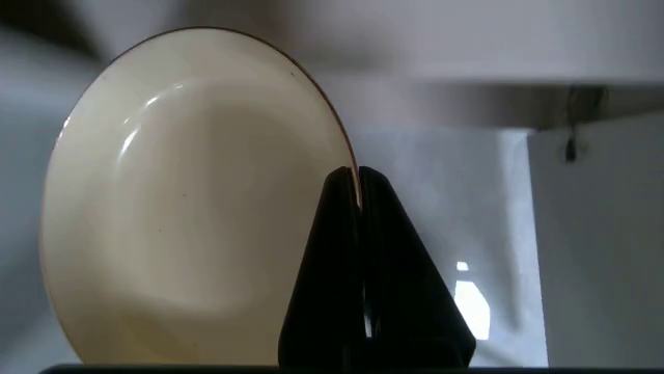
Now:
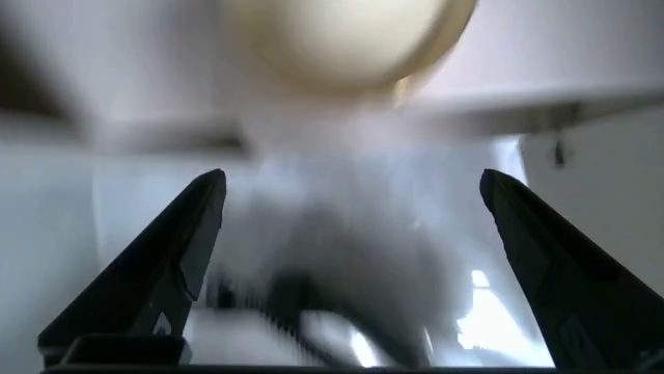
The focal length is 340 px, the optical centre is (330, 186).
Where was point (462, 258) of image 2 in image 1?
[451, 247]
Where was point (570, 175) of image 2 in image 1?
[579, 171]
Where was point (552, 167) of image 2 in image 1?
[562, 162]
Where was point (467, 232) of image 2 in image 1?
[460, 221]
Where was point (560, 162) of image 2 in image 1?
[571, 157]
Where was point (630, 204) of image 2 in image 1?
[642, 205]
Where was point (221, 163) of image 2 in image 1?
hidden
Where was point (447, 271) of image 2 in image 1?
[436, 258]
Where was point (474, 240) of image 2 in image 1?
[466, 230]
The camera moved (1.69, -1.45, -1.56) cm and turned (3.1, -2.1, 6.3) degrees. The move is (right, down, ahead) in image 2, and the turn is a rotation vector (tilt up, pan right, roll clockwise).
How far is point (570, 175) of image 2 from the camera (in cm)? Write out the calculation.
Match in image 1: (579, 171)
Lens distortion: small
With the camera's turn undone = (579, 171) rotated by (-3.1, 2.1, -6.3) degrees = (596, 161)
Disparity in x = 596 - 570 = 26 px
Pixels from centre = 596 - 330 = 266 px
Depth = (focal length × move right - pixels from centre × move ahead) / disparity = (340 × 1.69 - 266 × (-1.56)) / 26 = (574.6 - (-414.96)) / 26 = 989.56 / 26 = 38.1 cm
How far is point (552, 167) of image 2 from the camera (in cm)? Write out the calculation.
Match in image 1: (562, 162)
Lens distortion: small
With the camera's turn undone = (562, 162) rotated by (-3.1, 2.1, -6.3) degrees = (576, 153)
Disparity in x = 576 - 552 = 24 px
Pixels from centre = 576 - 330 = 246 px
Depth = (focal length × move right - pixels from centre × move ahead) / disparity = (340 × 1.69 - 246 × (-1.56)) / 24 = (574.6 - (-383.76)) / 24 = 958.36 / 24 = 39.9 cm
